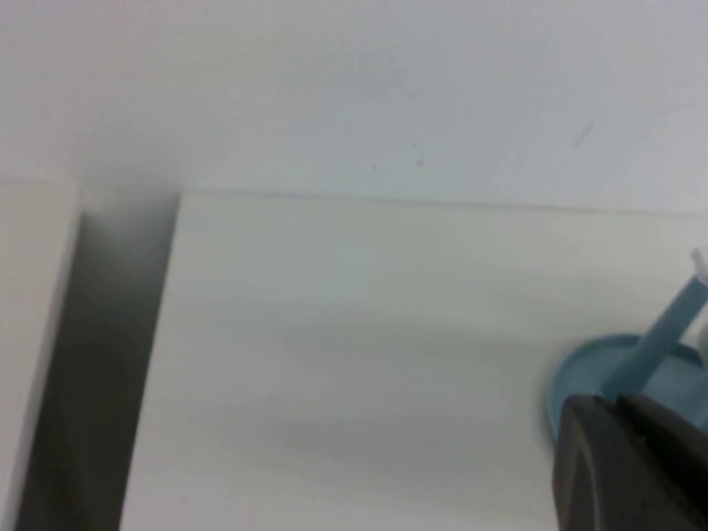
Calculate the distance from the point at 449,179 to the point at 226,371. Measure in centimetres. About 31cm
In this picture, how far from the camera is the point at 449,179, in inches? About 26in
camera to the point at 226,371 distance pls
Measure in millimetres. About 489mm
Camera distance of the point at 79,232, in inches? About 26in
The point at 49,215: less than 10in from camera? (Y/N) N
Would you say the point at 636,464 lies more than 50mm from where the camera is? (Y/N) Y
